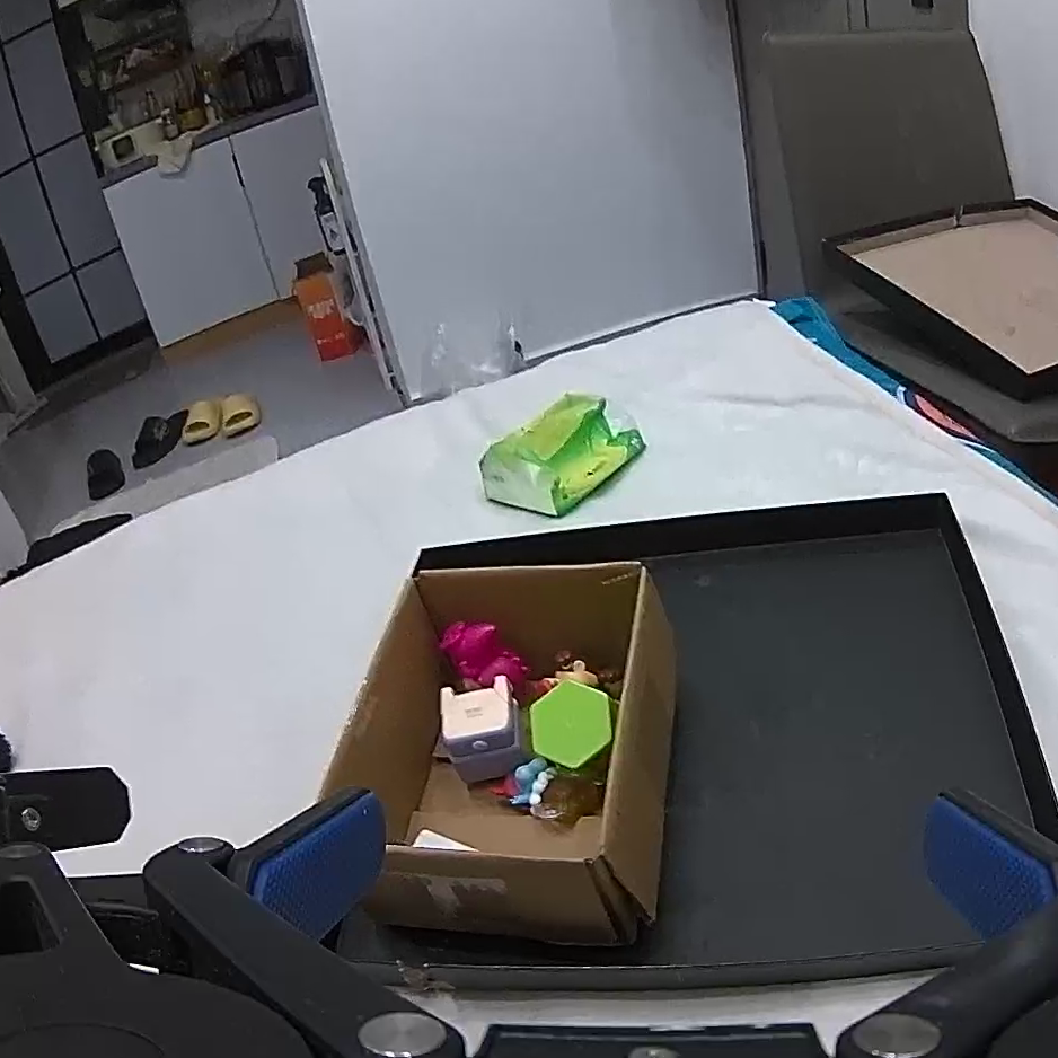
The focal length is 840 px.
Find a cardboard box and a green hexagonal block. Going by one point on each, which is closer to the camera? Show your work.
Cardboard box: at (587, 882), depth ≈ 35.4 cm
Green hexagonal block: at (574, 720), depth ≈ 45.6 cm
Compare the depths: 35.4 < 45.6
Answer: cardboard box
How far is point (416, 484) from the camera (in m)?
0.803
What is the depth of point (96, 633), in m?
0.700
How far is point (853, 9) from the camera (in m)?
1.223
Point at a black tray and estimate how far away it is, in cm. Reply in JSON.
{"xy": [844, 663], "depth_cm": 53.9}
